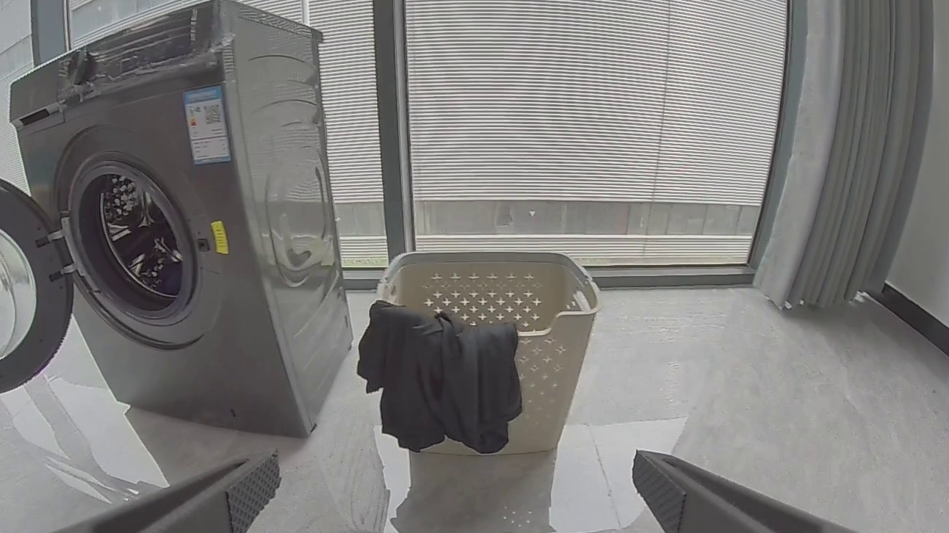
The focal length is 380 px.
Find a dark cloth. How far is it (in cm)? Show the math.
Pixel: (447, 379)
Edge pixels: (358, 368), (521, 397)
Span in pixels = √((521 − 358)² + (397 − 368)²) = 166 px
True span ≈ 26.9 cm
Depth = focal length × true span / span in pixels = 380 × 26.9 / 166 = 61.6 cm
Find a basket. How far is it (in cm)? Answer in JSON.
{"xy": [540, 293], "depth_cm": 83.3}
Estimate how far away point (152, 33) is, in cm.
43.1
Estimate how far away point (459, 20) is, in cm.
109.9
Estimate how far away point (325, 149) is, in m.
0.858
